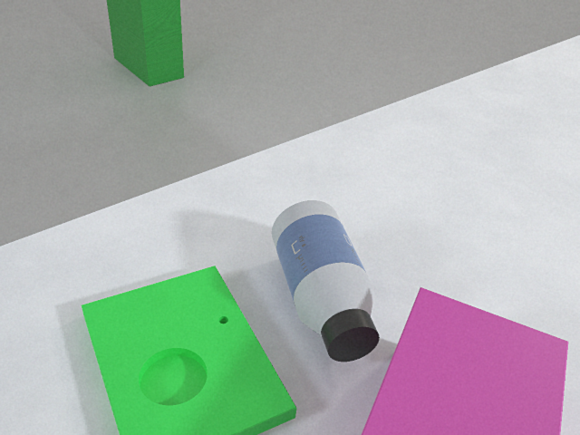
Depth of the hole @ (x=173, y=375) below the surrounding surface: 0.7 cm
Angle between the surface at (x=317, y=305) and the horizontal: 60°
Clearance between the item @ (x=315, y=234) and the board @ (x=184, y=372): 2.8 cm
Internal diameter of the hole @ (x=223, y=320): 0.6 cm
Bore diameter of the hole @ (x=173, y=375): 3.6 cm
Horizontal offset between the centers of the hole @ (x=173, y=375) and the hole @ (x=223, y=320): 4.6 cm
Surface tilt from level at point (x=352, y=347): 90°
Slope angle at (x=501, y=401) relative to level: 0°
